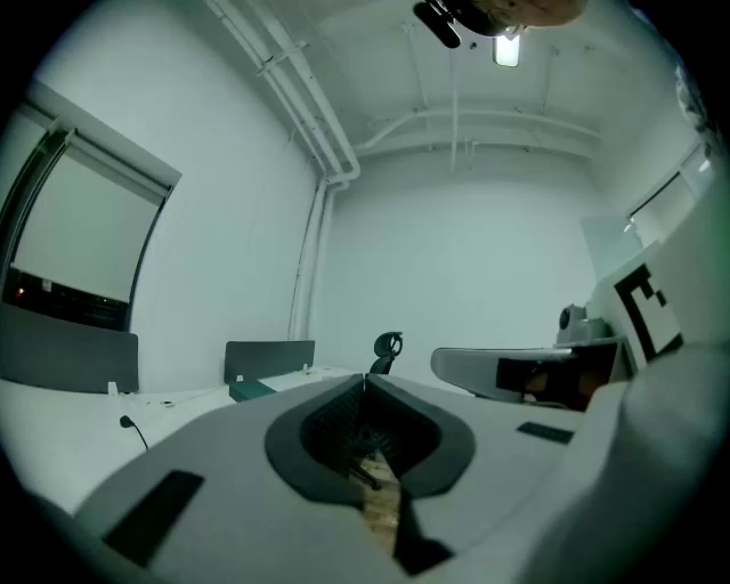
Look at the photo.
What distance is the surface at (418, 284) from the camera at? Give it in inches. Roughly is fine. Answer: Around 59in.
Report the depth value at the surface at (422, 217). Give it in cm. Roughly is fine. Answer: Approximately 166cm.
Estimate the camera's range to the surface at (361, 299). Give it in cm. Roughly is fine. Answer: Roughly 162cm.
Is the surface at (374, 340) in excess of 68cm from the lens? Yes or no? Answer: Yes.
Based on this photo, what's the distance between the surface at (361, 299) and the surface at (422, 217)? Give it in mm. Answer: My estimate is 1055mm.
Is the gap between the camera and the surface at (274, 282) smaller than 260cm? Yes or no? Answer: Yes.
